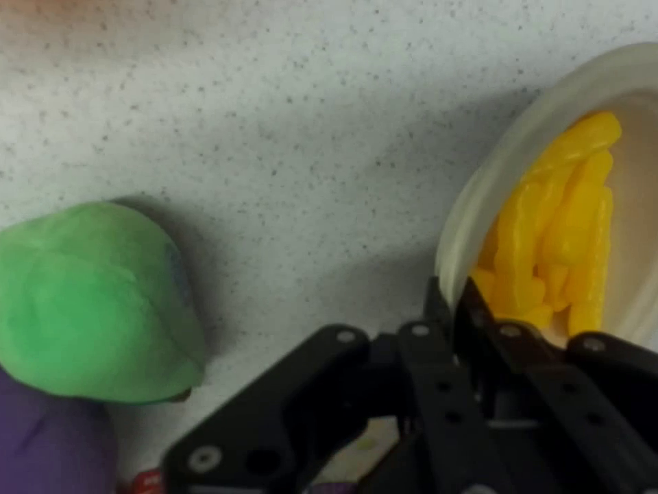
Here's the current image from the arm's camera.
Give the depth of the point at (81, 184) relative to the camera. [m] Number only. 0.183
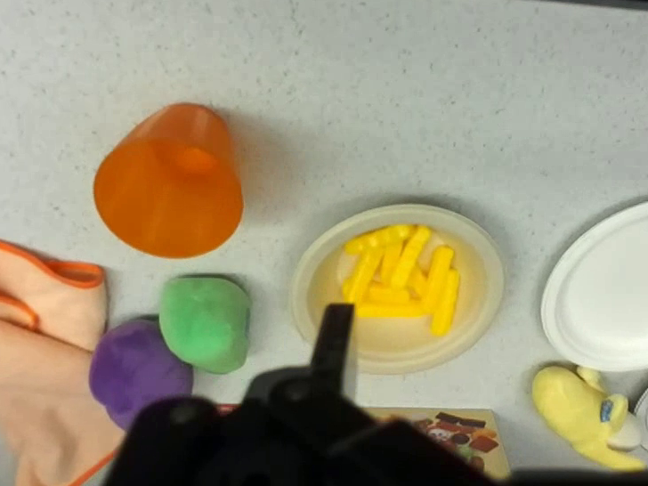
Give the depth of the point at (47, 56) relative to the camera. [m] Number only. 0.405
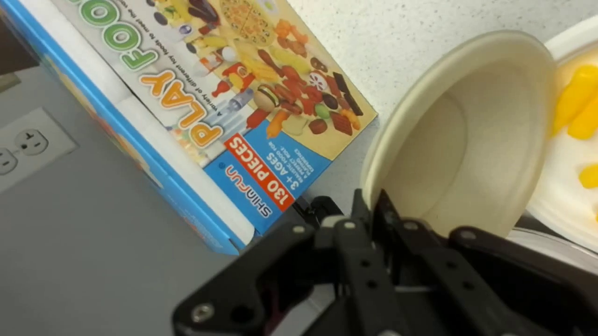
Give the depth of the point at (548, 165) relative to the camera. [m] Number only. 0.237
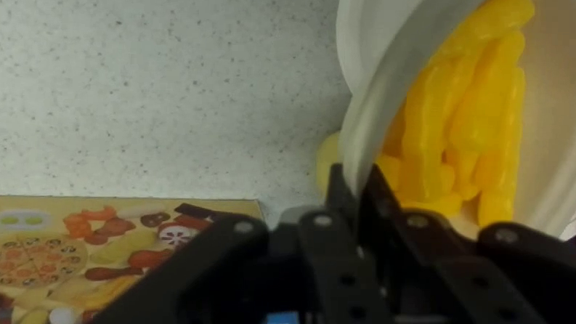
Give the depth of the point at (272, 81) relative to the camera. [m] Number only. 0.295
